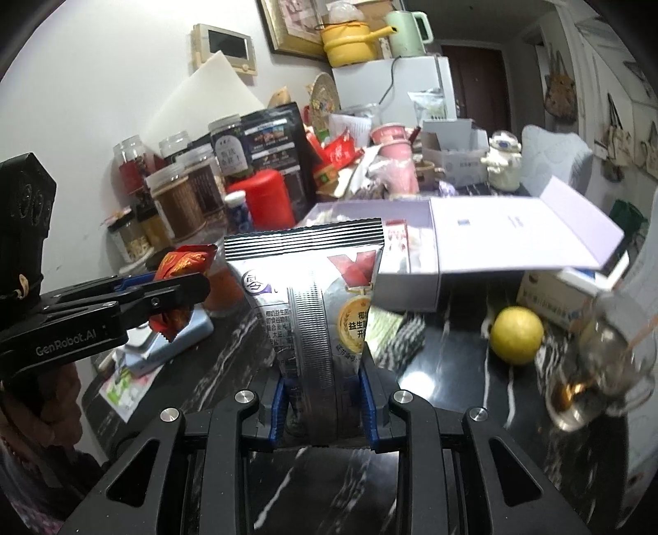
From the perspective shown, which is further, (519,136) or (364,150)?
(519,136)

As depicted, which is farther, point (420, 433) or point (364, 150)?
point (364, 150)

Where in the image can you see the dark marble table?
[452, 371]

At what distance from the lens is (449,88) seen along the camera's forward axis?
0.715m

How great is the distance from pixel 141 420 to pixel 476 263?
1.474 feet

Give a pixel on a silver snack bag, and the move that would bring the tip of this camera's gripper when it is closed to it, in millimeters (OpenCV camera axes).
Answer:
(313, 296), offset (-5, -31, -44)

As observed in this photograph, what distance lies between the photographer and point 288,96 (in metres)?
0.413

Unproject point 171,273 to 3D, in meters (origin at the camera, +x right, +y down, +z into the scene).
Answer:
(-0.094, -0.005, 0.137)

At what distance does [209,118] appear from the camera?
0.461 metres

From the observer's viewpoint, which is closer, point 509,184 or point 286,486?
point 286,486

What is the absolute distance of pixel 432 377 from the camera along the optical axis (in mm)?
222

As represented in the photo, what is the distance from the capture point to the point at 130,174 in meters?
0.321

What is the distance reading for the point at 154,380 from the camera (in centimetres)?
27.9

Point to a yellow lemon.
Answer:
(517, 336)

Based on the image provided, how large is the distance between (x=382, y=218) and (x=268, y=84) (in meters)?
0.632

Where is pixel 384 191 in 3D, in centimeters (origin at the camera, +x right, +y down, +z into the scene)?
(12.4, -18.4, 48.7)

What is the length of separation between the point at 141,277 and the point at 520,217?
0.454 metres

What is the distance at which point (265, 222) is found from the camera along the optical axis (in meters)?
0.406

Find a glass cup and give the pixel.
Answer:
(604, 371)

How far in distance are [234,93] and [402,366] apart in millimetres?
713

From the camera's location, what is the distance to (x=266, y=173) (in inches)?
15.84
